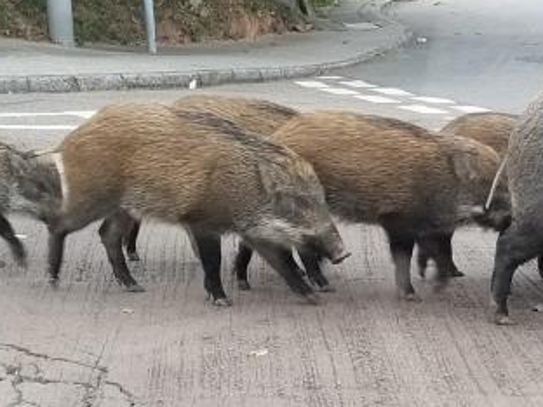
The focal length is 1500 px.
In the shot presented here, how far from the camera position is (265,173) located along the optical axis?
6.84 meters

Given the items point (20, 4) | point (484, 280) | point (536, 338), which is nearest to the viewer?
point (536, 338)

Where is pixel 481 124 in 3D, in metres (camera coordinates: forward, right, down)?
(7.65, 1.08, -0.41)

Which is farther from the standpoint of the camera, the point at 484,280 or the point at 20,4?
the point at 20,4

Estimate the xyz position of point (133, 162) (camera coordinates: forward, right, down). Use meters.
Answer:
(6.97, -0.64, -0.19)

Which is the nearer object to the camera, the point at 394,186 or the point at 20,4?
the point at 394,186

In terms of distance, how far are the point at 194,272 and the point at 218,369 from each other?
5.89ft

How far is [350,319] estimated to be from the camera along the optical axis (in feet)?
22.0

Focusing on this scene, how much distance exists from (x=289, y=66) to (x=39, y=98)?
3.45 metres

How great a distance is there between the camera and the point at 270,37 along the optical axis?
19236 mm

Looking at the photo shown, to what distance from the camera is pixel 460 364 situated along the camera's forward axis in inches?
235

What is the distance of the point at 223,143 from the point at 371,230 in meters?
1.94

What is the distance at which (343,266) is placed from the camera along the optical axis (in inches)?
307

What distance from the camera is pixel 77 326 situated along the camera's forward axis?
652 centimetres

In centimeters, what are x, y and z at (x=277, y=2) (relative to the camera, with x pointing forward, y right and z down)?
(2053, 9, -275)

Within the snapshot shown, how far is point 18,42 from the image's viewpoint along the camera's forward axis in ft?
54.3

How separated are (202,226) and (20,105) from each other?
6397mm

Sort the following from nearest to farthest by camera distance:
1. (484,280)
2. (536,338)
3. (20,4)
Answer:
(536,338)
(484,280)
(20,4)

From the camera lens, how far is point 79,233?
331 inches

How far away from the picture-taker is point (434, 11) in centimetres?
2708

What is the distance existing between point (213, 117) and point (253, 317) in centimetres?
100

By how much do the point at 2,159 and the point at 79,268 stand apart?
0.67 metres
